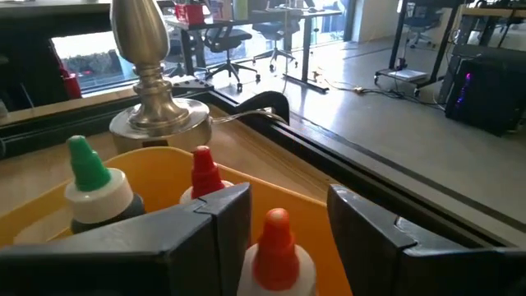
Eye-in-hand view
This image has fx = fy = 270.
Prompt: How far left or right should I steer the arm to line up with the orange nozzle at (276, 263)? Answer in inches. Return JSON. Count right as positive.
Response: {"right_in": -0.3}

Prompt: how far forward must the claw go to be level with the red-tipped bottle at (207, 182)
Answer in inches. Return JSON.
Response: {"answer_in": 0.4}

Prompt: From the jaws, how far left or right is the red-tipped bottle at (207, 182)? Answer in inches. Return JSON. Count right as positive.
Response: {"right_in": -1.5}

